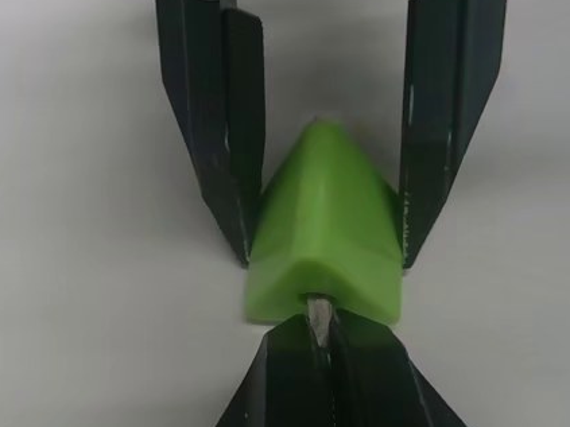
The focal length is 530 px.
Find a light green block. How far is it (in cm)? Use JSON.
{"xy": [325, 241], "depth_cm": 9.5}
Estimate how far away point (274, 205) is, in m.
0.110
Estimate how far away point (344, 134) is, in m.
0.113
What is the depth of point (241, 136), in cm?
9.8
